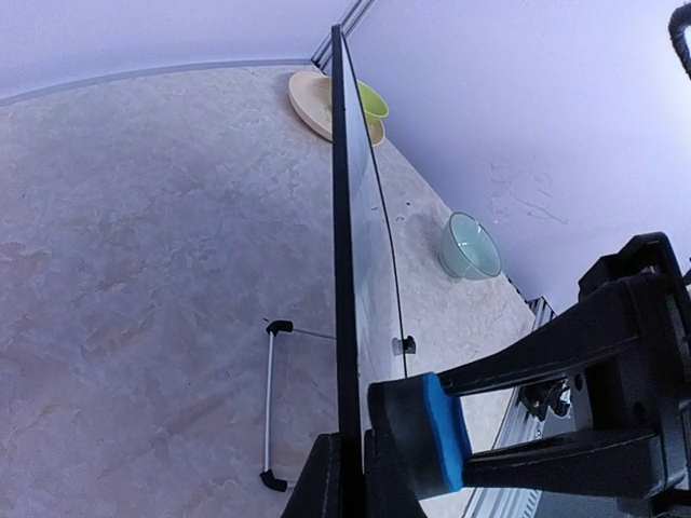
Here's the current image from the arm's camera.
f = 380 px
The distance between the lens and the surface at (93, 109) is 37 centimeters.
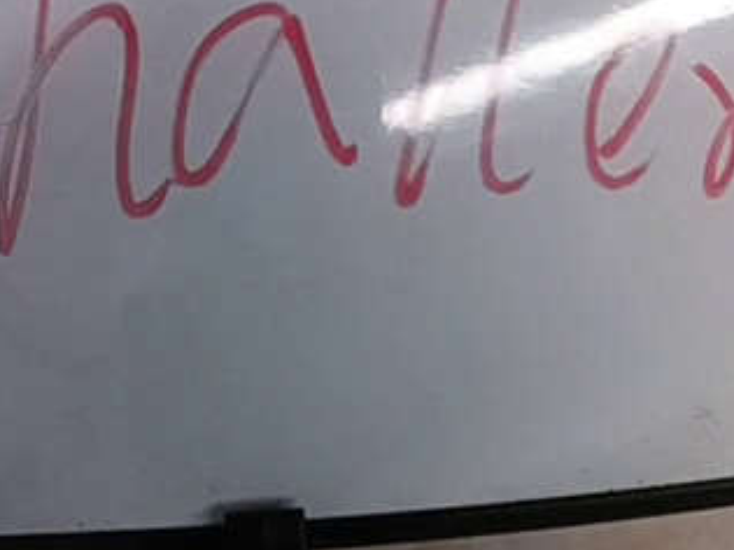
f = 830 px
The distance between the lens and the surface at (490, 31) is 12 centimeters.
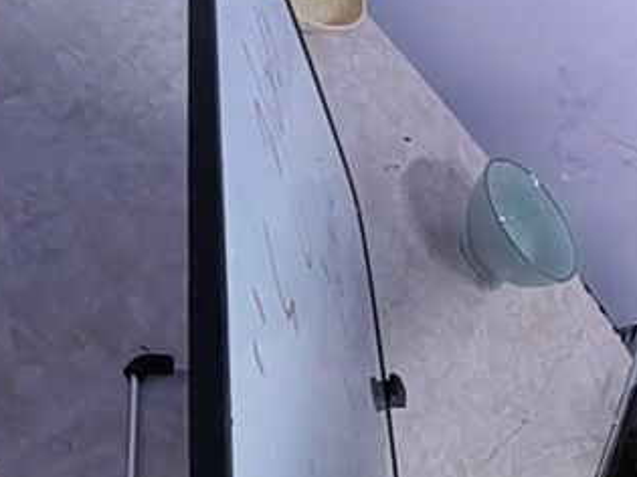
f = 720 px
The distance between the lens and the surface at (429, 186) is 63 centimeters.
